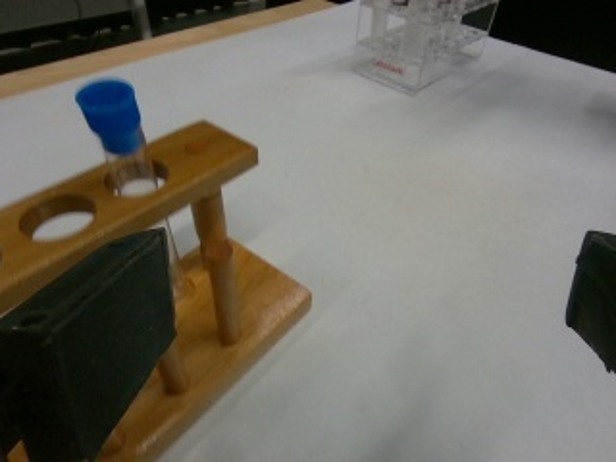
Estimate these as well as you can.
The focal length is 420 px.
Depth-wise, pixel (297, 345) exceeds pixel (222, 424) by 2.9cm.
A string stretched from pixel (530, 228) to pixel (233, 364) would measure 21.5cm.
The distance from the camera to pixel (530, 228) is 27.6cm.
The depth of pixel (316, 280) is 23.5cm.
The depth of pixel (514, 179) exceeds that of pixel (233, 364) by 13.5cm.
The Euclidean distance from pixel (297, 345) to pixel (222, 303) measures 5.5cm.
